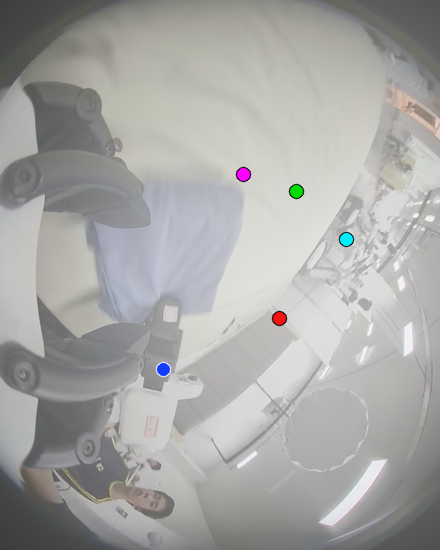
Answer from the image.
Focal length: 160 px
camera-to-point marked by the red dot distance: 130.5cm.
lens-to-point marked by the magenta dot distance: 17.6cm.
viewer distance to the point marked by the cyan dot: 382.2cm.
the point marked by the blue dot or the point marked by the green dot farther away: The point marked by the green dot.
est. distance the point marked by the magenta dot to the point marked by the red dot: 132.8cm.
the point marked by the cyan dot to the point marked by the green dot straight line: 517.9cm.
